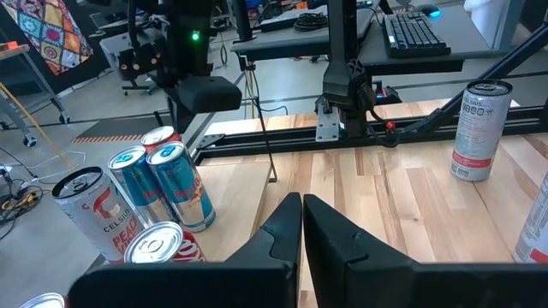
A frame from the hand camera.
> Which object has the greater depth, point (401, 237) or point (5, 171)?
point (5, 171)
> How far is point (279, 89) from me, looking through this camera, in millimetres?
3271 mm
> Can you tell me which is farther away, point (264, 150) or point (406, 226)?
point (264, 150)
